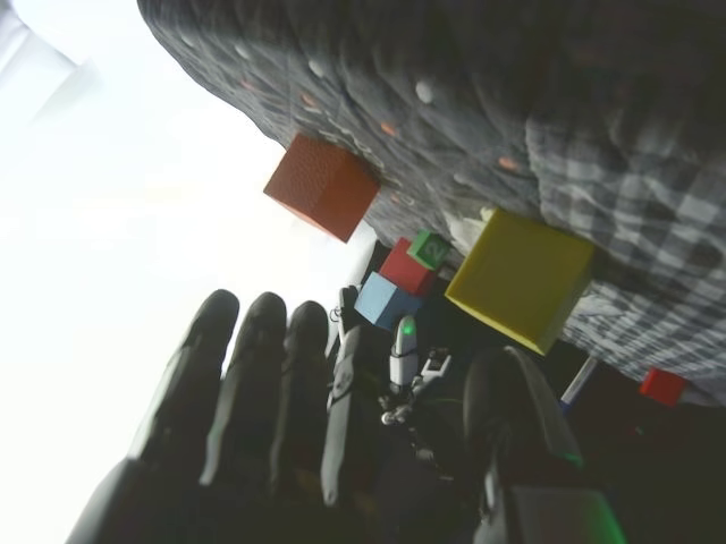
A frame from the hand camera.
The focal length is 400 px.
<question>Ranking the surface at <543, 275> and the surface at <354, 56> by distance from the camera, which comes out farther?</question>
<answer>The surface at <543, 275>.</answer>
<question>How far is it from the surface at <543, 275> over to the surface at <294, 154>? Give it in cm. Roughly is fine. Spell it out.</question>
<answer>Twenty-one centimetres.</answer>
<question>In the actual world, the surface at <354, 56> is how far from the surface at <545, 304>? Give it in cm. Roughly is fine. Spell it out.</question>
<answer>Fifteen centimetres.</answer>
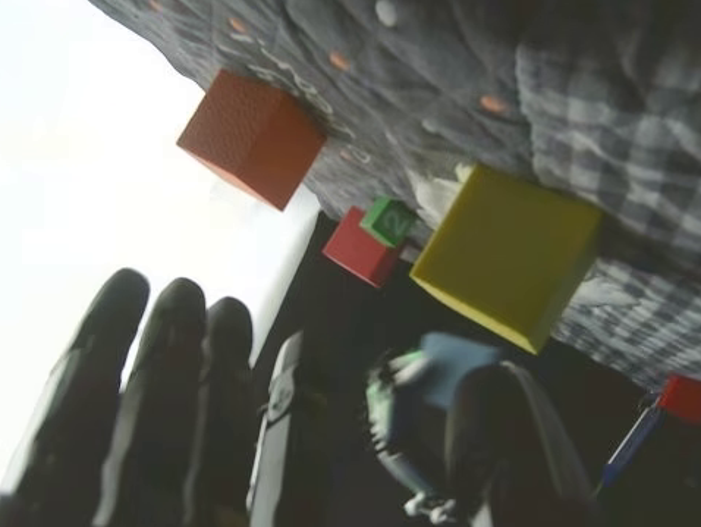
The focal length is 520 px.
<question>Ranking the surface at <489, 264> and the surface at <241, 125> by distance from the camera, which comes out farther?</question>
<answer>The surface at <241, 125>.</answer>
<question>How far is it from the surface at <478, 289> over to the surface at <241, 125>? Give it in cm. Roughly is fine. Spell it out.</question>
<answer>Eighteen centimetres.</answer>
<question>In the actual world, the surface at <489, 264> is how far from the surface at <475, 250>? Give it in cm. Roughly is fine. Spell it out.</question>
<answer>One centimetre.</answer>
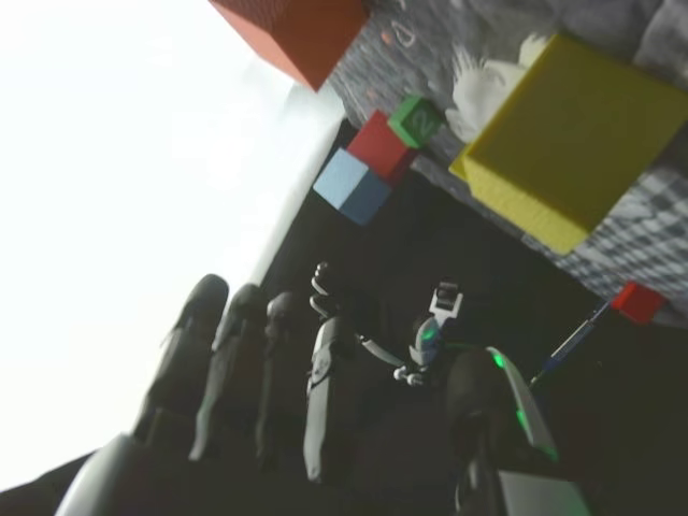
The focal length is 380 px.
<question>How far is it from the surface at <571, 52> over to the surface at <633, 100>? Give it in cm. Roughly is fine. Spell it out.</question>
<answer>Three centimetres.</answer>
